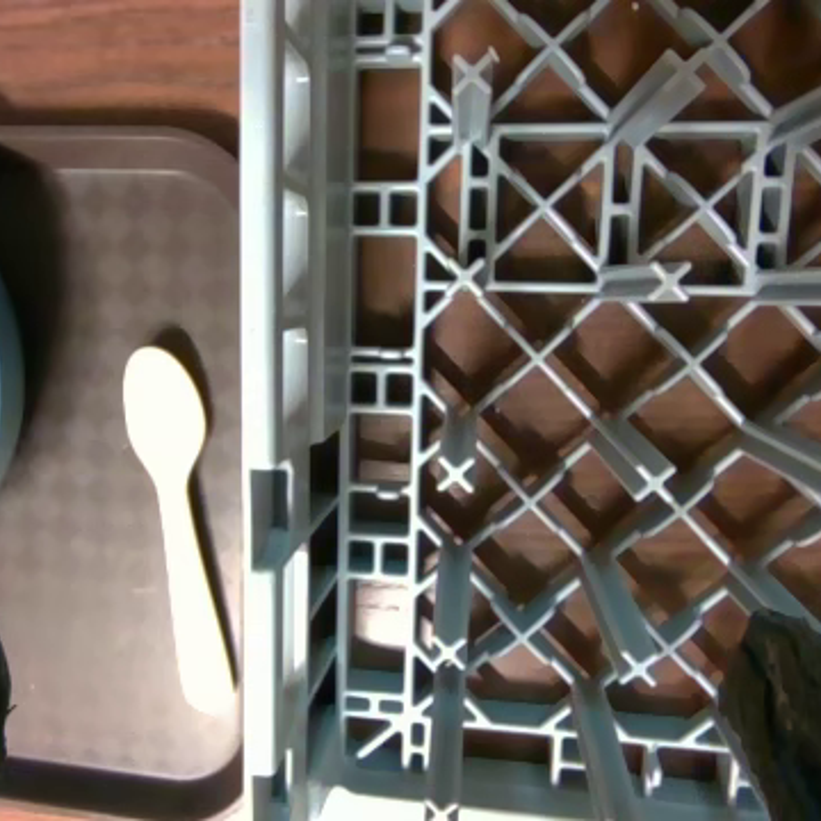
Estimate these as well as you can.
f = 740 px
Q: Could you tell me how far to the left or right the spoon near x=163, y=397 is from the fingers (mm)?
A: Left 79 millimeters.
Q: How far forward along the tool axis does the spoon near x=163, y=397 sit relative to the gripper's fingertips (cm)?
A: 20 centimeters.
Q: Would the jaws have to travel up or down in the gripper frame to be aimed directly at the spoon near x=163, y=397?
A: Down.
